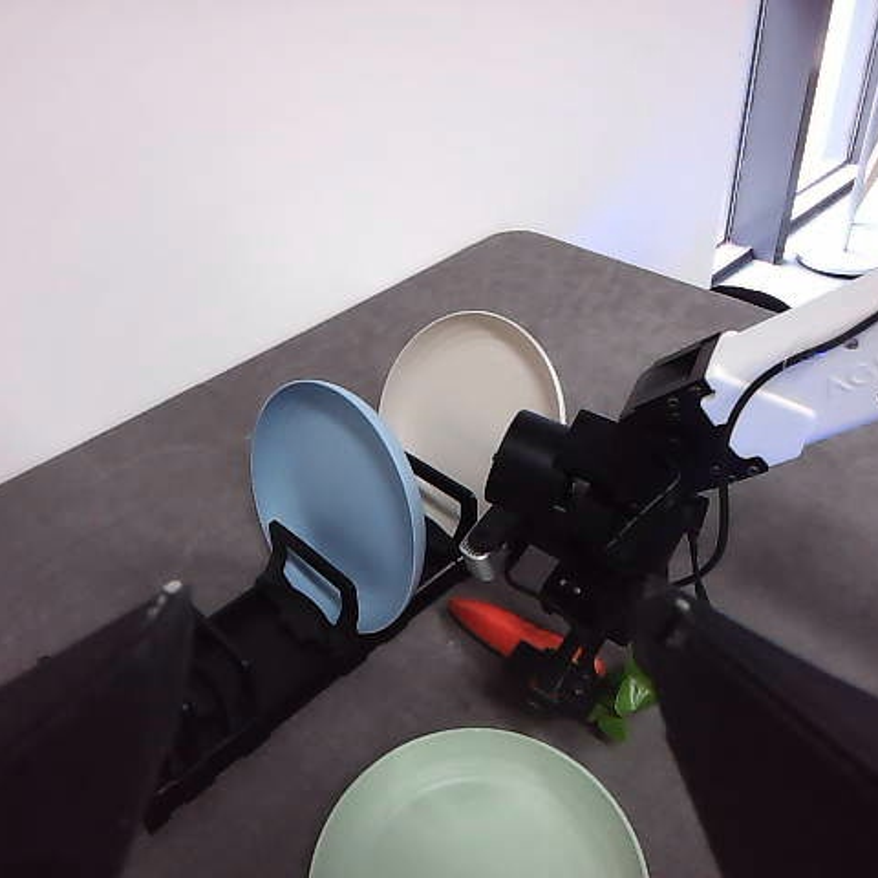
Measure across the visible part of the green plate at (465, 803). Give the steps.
True size ≈ 17.3 cm
Edges: (339, 803), (615, 803)
Size in pixels = 615 - 339 = 276 px
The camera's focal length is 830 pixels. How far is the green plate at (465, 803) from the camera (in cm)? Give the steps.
Depth = focal length × true size / size in pixels = 830 × 17.3 / 276 = 52.0 cm
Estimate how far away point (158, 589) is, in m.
0.73
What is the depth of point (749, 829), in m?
0.10
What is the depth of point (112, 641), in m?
0.11
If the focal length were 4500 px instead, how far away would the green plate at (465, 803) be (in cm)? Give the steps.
Depth = focal length × true size / size in pixels = 4500 × 17.3 / 276 = 282.1 cm
